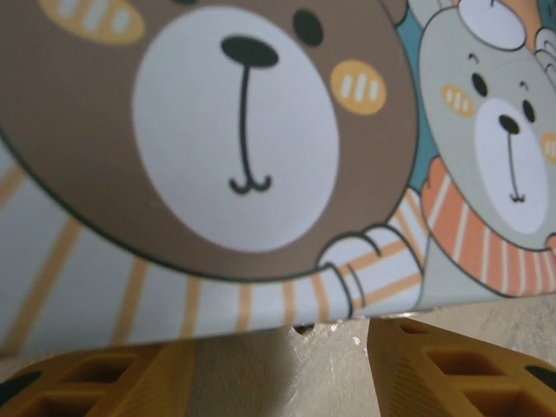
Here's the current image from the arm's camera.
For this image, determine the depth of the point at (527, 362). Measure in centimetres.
6.4
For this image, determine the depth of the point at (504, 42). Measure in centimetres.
6.1
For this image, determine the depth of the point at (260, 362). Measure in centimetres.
10.5
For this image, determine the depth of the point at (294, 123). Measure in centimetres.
3.7
